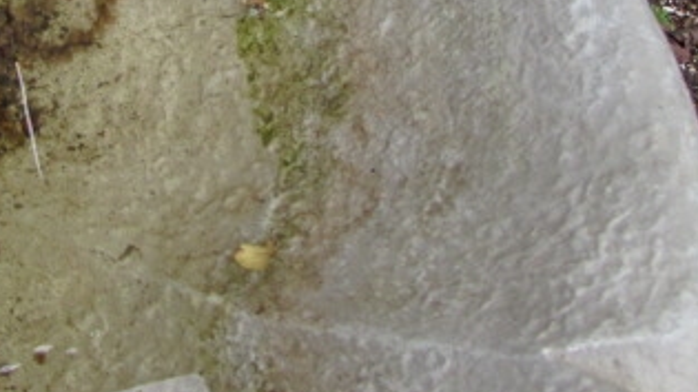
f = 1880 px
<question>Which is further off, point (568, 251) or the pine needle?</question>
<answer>The pine needle.</answer>
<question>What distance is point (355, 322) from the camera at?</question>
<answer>62.0 centimeters.</answer>
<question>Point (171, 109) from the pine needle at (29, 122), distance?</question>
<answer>5.2 centimeters.</answer>
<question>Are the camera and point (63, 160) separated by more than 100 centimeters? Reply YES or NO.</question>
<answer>NO.</answer>
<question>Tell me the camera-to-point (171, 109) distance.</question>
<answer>68.5 centimeters.</answer>
